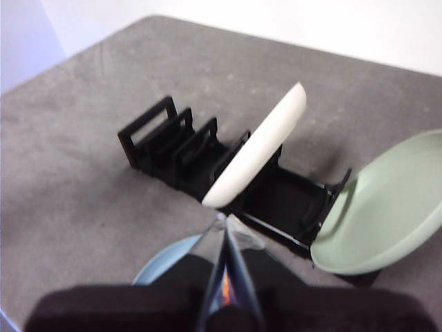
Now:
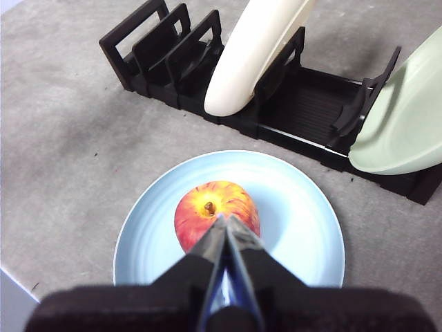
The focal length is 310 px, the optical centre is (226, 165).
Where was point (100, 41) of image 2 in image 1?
[118, 133]
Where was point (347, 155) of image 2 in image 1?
[309, 247]
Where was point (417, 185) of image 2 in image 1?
[360, 278]
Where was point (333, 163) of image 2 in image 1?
[299, 251]
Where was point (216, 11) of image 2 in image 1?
[215, 118]
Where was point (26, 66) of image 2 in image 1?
[43, 134]
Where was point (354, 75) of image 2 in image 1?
[319, 176]
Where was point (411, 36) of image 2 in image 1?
[365, 147]
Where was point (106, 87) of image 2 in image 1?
[115, 163]
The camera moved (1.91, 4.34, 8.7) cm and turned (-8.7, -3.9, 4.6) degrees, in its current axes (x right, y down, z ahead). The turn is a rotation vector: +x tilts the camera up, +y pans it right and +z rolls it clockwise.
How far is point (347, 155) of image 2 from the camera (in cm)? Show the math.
In image 1: (309, 247)
Lens distortion: small
Without the rotation = (309, 247) rotated by (8.7, 3.9, -4.6) degrees = (334, 192)
Parallax in y = 192 - 155 = 37 px
Pixels from centre = 192 - 165 = 27 px
Depth = (focal length * move down - pixels from centre * move ahead) / parallax = (310 * 4.34 - 27 * 8.7) / 37 = (1345.4 - 234.9) / 37 = 1110.5 / 37 = 30.0 cm
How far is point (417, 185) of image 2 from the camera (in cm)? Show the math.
In image 1: (360, 278)
Lens distortion: small
Without the rotation = (360, 278) rotated by (8.7, 3.9, -4.6) degrees = (387, 218)
Parallax in y = 218 - 185 = 33 px
Pixels from centre = 218 - 165 = 53 px
Depth = (focal length * move down - pixels from centre * move ahead) / parallax = (310 * 4.34 - 53 * 8.7) / 33 = (1345.4 - 461.1) / 33 = 884.3 / 33 = 26.8 cm
